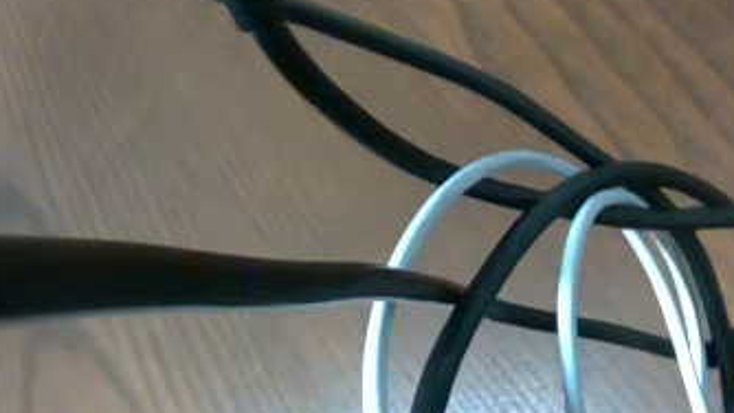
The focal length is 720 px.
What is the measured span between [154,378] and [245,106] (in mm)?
114

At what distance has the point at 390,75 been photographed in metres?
0.265

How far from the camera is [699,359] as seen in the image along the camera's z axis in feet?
0.495

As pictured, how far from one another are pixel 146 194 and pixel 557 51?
18.7 centimetres

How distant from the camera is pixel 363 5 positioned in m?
0.281

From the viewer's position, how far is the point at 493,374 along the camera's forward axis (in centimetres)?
21.2

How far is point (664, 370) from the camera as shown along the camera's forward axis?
0.184 meters

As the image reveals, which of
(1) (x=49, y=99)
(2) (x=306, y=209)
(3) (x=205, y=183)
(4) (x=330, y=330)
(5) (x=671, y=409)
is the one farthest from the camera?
(1) (x=49, y=99)

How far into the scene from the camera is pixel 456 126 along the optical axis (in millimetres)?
243

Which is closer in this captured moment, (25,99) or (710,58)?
(710,58)

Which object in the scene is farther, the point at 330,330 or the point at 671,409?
the point at 330,330

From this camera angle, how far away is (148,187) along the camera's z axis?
0.324 m

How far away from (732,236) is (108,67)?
0.292 metres

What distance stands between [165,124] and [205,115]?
2.3 cm

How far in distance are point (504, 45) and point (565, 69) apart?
0.083 feet

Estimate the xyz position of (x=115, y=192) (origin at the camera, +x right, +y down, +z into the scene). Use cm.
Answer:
(-10.9, -0.5, 33.6)

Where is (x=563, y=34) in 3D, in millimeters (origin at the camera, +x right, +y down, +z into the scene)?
(65, -56, 229)

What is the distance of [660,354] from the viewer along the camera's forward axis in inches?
7.32

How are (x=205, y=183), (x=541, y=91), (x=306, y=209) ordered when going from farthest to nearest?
(x=205, y=183) > (x=306, y=209) > (x=541, y=91)

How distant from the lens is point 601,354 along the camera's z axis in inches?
7.69

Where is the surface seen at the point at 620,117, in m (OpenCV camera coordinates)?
(0.078, -0.027, 0.210)

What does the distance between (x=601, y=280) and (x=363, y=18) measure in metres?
0.139

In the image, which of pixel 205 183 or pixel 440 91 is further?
pixel 205 183
